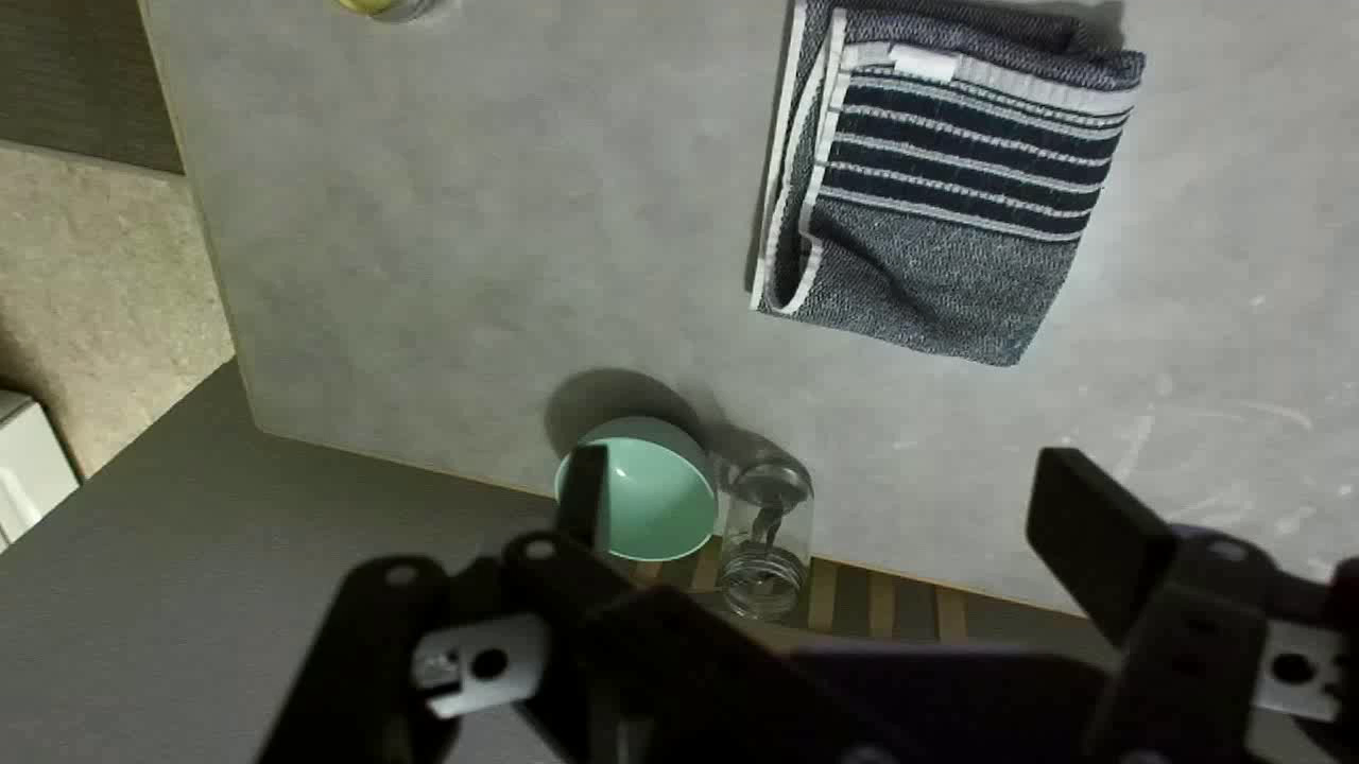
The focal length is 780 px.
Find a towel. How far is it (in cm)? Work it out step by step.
Location: (956, 104)
Edge pixels: (773, 145), (1095, 202)
Size in pixels = sqrt((1095 - 773)^2 + (202 - 145)^2) = 327 px
True size: about 21.5 cm
Distance = focal length * true size / size in pixels = 780 * 21.5 / 327 = 51.3 cm
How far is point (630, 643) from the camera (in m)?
0.088
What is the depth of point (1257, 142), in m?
0.506
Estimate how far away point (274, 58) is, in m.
0.611
